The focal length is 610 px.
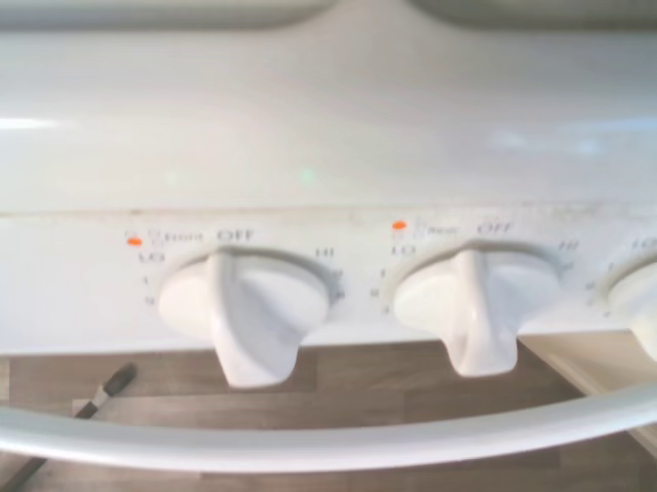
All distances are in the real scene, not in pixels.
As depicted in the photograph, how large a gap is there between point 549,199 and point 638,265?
0.178 feet

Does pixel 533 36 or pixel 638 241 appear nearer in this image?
pixel 533 36

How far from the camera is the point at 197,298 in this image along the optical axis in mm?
169

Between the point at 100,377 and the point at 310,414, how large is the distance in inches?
13.65

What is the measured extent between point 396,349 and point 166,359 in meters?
0.379

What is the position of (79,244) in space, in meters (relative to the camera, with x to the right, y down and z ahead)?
(-0.067, -0.001, 0.162)

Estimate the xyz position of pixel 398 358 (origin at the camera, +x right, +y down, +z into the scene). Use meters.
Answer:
(0.103, 0.183, 1.033)

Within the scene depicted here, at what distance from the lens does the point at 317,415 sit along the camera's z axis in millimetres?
1016

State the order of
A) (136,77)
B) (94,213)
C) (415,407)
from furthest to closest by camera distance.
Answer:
(415,407) > (94,213) > (136,77)

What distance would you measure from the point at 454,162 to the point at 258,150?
0.146ft

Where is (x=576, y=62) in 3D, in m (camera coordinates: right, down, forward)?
(0.053, -0.041, 0.136)

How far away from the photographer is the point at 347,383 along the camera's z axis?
1.024 m

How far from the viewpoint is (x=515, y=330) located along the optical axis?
0.181 meters

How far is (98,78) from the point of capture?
12.8cm

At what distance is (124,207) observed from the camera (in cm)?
14.8

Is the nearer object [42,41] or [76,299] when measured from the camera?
[42,41]

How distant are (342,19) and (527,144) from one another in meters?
0.049

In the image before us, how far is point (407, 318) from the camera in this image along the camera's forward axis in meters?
0.191

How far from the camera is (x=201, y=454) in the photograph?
0.855ft

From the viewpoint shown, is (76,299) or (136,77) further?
(76,299)

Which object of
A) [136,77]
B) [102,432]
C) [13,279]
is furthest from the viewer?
[102,432]

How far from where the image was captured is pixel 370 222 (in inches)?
6.32

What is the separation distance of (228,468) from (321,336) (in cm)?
8.6
